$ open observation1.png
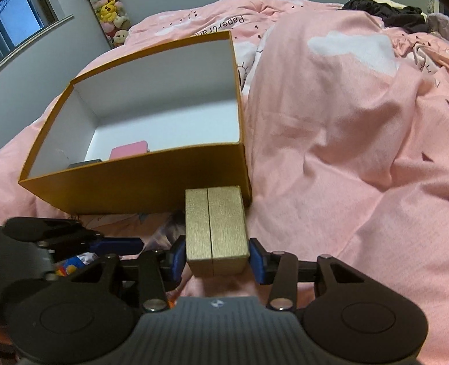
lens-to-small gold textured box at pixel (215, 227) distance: 5.2 in
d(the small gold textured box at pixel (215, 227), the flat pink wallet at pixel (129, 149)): 8.8 in
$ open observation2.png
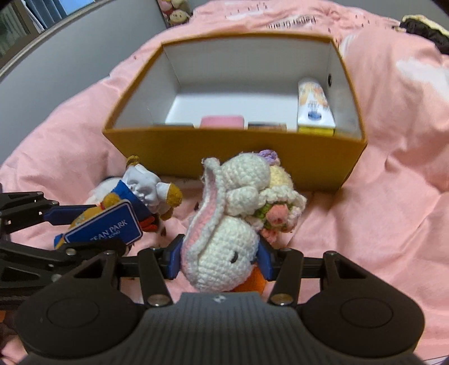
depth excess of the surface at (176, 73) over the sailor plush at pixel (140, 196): 7.9 in
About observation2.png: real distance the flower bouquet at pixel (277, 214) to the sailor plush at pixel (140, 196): 4.4 in
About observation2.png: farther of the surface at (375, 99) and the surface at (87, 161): the surface at (87, 161)
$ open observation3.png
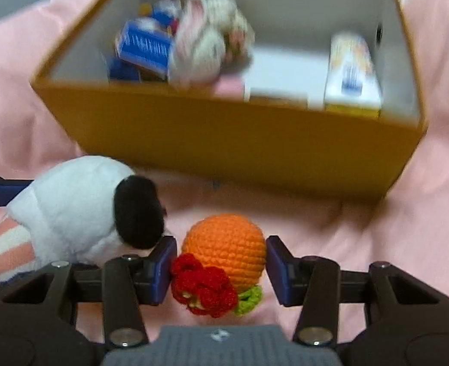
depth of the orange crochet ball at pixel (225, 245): 5.1 in
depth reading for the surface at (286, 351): 2.0 in
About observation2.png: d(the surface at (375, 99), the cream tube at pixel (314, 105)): 3.9 in
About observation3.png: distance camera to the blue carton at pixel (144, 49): 11.8 in
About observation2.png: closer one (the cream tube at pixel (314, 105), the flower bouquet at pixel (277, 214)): the flower bouquet
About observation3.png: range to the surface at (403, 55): 8.3 in
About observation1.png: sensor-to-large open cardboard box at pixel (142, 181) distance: 7.6 in
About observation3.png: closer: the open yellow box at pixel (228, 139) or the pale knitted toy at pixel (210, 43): the open yellow box
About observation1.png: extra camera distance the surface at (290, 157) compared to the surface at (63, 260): 2.9 in
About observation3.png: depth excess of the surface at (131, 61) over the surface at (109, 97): 3.2 in
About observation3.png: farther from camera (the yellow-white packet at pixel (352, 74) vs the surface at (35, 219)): the yellow-white packet at pixel (352, 74)
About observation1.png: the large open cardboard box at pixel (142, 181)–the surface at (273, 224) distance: 4.9 in
